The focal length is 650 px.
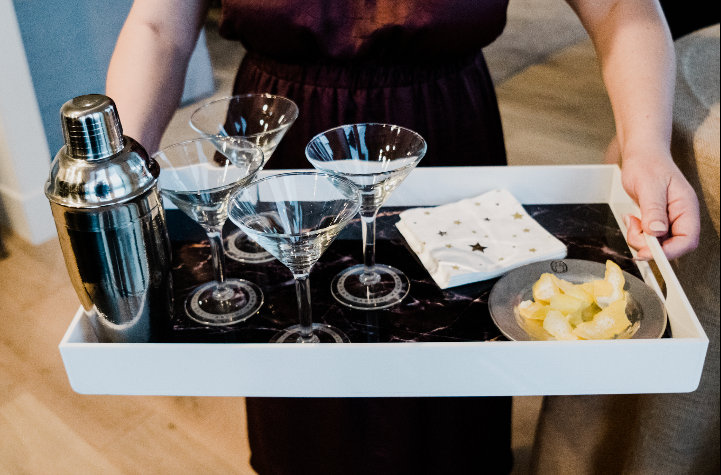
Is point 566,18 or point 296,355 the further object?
point 566,18

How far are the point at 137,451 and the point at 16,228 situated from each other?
3.59 ft

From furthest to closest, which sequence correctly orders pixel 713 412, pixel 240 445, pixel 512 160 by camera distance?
1. pixel 512 160
2. pixel 240 445
3. pixel 713 412

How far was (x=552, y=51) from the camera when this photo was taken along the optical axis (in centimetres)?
369

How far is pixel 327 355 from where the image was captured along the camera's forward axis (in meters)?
0.59

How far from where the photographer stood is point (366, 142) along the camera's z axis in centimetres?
79

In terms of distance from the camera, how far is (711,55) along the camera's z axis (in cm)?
117

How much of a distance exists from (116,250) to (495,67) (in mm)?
3207

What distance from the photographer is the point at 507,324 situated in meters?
0.66

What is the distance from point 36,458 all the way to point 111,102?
113 cm

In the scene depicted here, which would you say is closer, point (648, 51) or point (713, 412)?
point (648, 51)

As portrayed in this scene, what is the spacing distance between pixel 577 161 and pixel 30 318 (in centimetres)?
203

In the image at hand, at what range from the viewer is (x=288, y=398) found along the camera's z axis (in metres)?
1.03

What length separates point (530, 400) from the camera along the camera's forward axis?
1.50 meters

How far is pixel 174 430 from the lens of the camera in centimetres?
145

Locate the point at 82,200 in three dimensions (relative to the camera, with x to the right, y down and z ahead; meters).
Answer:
(-0.23, -0.03, 0.54)

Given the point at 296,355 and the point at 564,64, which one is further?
the point at 564,64

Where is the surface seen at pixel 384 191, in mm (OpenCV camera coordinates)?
(26, -50, 714)

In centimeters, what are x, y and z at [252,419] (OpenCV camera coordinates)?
(-20, 33, 117)

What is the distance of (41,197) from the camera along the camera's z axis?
6.77ft

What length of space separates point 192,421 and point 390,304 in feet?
3.09

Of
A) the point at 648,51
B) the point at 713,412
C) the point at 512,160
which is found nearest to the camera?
the point at 648,51

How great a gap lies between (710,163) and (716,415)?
0.42 m
